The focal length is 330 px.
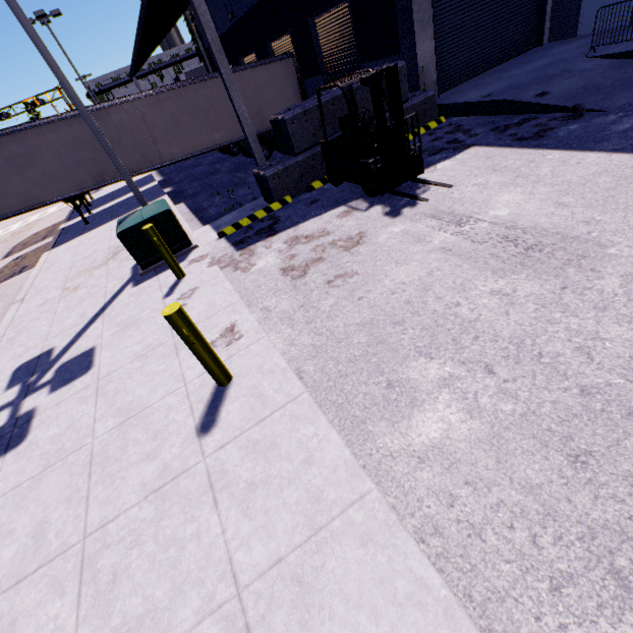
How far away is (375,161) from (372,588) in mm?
6674

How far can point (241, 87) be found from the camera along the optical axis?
49.8 feet

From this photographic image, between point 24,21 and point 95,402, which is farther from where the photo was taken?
point 24,21

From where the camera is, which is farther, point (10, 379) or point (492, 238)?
point (10, 379)

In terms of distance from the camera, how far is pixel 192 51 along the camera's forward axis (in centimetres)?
6129

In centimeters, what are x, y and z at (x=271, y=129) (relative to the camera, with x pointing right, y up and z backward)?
(-231, 946, -1655)

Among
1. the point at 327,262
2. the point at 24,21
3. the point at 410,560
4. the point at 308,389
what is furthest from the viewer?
the point at 24,21

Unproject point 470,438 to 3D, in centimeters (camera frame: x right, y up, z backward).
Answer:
(132, -105, -280)

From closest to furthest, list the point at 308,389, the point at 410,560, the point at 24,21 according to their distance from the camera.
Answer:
the point at 410,560, the point at 308,389, the point at 24,21

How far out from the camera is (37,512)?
343 centimetres

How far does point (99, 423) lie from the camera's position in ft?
13.8

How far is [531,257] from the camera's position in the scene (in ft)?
14.0

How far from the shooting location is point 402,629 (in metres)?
1.95

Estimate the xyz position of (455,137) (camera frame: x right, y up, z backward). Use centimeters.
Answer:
(365, 470, -863)

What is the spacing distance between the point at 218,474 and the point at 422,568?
75.5 inches

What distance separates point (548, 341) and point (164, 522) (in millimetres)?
4041

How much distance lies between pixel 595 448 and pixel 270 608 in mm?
2639

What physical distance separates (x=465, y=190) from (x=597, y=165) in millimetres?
2000

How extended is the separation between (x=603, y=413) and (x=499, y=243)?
2774mm

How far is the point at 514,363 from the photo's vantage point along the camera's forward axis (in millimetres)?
3202

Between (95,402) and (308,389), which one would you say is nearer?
(308,389)

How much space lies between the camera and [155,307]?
20.5 ft

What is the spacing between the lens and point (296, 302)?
5152mm
